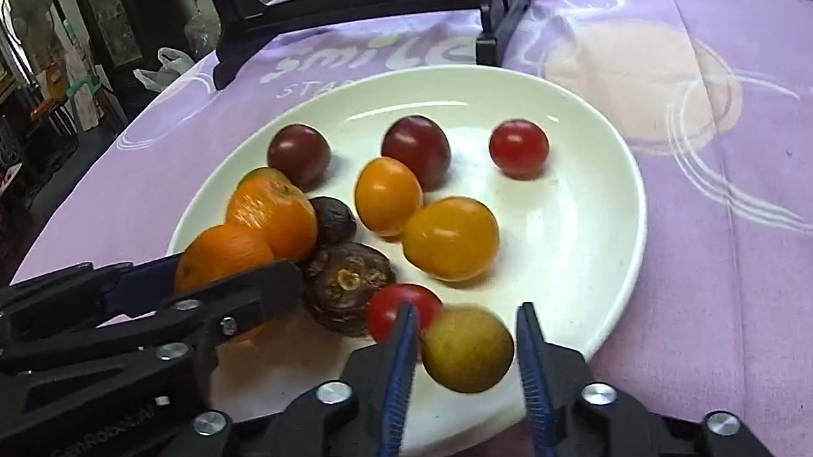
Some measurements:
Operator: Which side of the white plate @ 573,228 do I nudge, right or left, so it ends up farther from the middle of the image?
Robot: left
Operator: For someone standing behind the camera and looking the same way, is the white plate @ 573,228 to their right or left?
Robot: right
